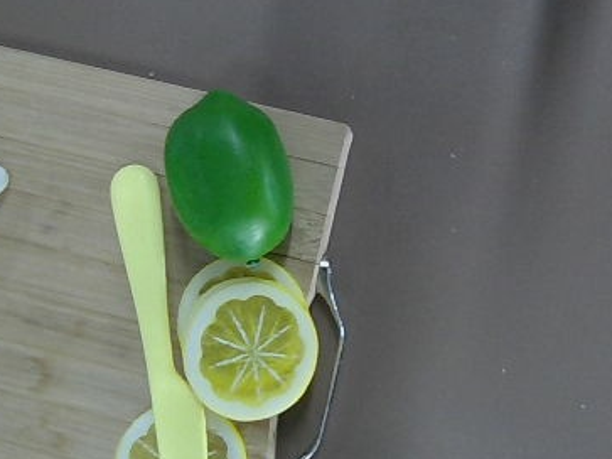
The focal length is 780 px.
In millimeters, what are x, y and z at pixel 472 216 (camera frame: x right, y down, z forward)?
(78, -6, 358)

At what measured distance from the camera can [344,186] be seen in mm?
368

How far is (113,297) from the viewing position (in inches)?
14.37

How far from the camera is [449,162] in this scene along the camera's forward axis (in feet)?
1.184

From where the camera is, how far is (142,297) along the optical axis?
13.99 inches

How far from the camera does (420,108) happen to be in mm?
364

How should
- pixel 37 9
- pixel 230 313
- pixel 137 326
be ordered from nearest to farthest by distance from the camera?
pixel 230 313, pixel 137 326, pixel 37 9

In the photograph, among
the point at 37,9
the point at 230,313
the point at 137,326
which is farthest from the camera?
the point at 37,9

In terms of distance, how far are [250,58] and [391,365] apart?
0.161 meters

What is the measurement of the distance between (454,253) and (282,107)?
0.107 m

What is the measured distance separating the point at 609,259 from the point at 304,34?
178 millimetres

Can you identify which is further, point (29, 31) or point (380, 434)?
point (29, 31)

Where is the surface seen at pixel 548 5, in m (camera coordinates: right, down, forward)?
(0.114, -0.106, 0.358)

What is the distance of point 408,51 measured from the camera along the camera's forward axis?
367 mm

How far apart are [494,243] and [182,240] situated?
5.63 inches

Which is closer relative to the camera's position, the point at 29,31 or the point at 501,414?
the point at 501,414

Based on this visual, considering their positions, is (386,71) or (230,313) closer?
(230,313)

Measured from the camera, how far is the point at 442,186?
361 millimetres

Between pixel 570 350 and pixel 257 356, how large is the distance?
5.60 inches

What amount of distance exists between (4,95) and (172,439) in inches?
6.96

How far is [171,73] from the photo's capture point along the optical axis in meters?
0.383

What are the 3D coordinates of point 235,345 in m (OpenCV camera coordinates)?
(-0.030, 0.049, 0.339)

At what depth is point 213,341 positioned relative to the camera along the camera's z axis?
13.42 inches
